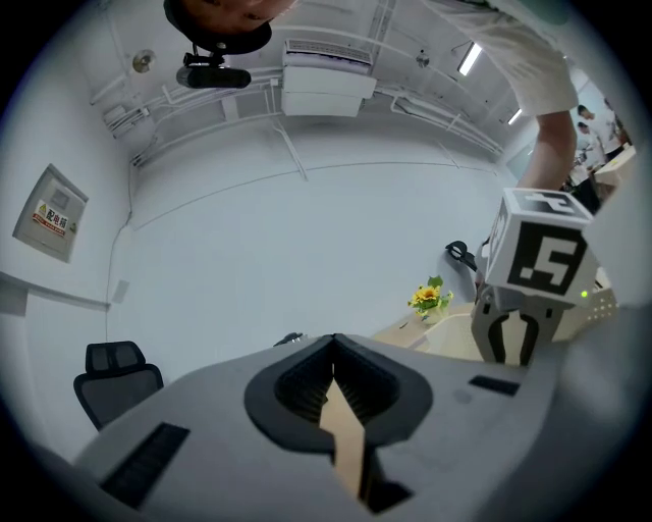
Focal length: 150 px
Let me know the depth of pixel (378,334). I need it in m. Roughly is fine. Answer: 0.78
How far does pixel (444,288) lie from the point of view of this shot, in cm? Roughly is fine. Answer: 101
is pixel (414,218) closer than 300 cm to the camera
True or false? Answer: true
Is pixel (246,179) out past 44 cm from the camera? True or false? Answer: true
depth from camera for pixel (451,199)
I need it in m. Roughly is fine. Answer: 1.39
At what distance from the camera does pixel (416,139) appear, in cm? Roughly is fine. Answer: 173
